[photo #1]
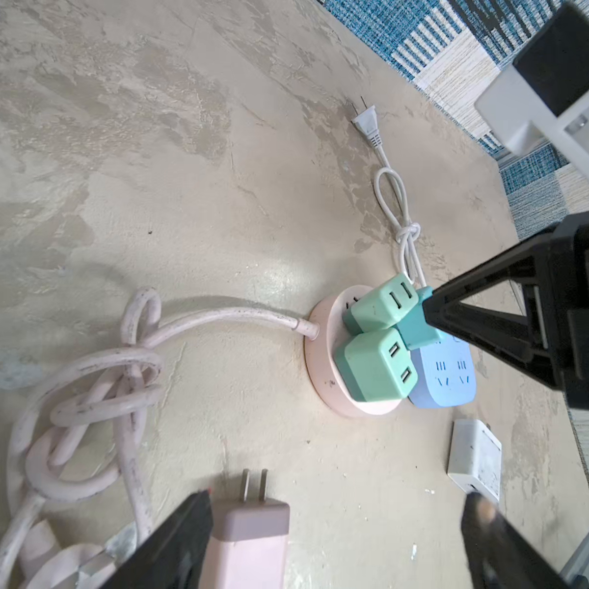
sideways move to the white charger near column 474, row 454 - 0.140 m right
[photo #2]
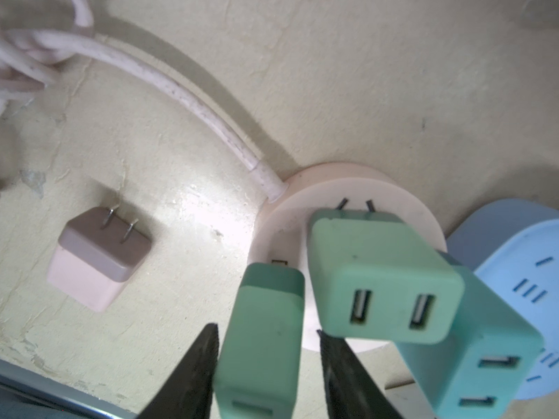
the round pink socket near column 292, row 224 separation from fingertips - 0.047 m
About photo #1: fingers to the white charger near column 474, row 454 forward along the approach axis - 0.159 m
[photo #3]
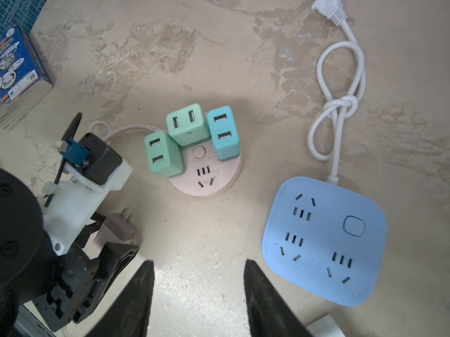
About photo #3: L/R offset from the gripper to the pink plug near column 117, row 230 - 0.104 m left
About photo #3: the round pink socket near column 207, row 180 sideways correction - 0.012 m right
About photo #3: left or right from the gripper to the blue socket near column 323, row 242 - Right
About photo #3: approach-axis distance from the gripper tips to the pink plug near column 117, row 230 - 0.124 m
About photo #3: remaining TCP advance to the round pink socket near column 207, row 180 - 0.132 m
